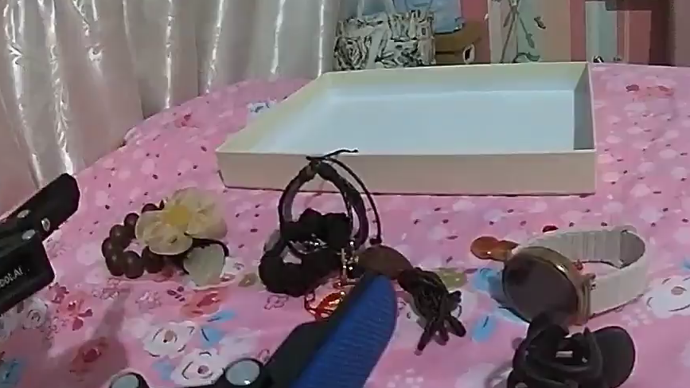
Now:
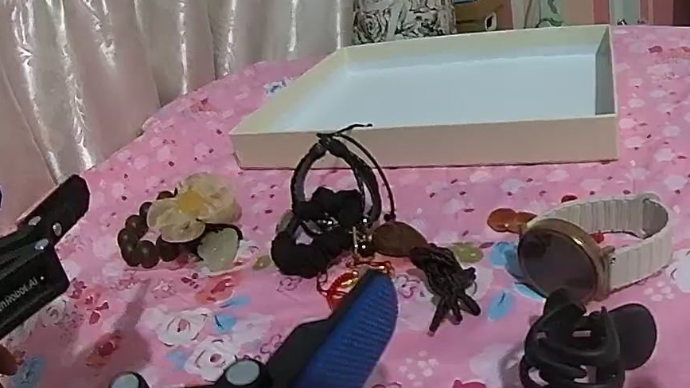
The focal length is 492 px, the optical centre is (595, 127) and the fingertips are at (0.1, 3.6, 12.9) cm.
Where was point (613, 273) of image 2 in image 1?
[593, 299]
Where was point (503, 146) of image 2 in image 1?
[483, 177]
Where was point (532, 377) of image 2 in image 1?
out of view
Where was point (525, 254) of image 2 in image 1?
[508, 280]
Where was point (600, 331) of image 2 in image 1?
[583, 351]
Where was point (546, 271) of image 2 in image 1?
[527, 296]
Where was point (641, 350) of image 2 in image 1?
[621, 370]
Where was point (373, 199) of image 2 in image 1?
[360, 223]
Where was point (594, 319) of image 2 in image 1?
[576, 340]
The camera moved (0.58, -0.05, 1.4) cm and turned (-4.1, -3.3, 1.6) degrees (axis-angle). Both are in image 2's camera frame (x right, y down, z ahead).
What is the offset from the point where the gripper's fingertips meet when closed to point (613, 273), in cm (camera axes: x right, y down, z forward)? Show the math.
Match in image 1: (593, 299)
Lens distortion: too large to triangulate
Depth by eye ≈ 21.6 cm
Right of the camera ≈ 0.8 cm
Down from the camera ≈ 6.6 cm
From the fingertips = (right, down, depth) − fingertips = (0.8, 6.6, 21.6) − (0.1, 3.6, 12.9) = (0.7, 3.0, 8.7) cm
Between the fingers? no
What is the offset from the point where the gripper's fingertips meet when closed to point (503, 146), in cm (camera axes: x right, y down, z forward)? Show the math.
Match in image 1: (483, 177)
Lens distortion: too large to triangulate
Depth by eye ≈ 33.2 cm
Right of the camera = (x − centre x) × depth ÷ focal length = (503 − 595) × 33.2 ÷ 492 = -6.2 cm
Down from the camera = (y − centre y) × depth ÷ focal length = (146 − 127) × 33.2 ÷ 492 = 1.3 cm
From the fingertips = (right, down, depth) − fingertips = (-6.2, 1.3, 33.2) − (0.1, 3.6, 12.9) = (-6.3, -2.3, 20.3) cm
Between the fingers? no
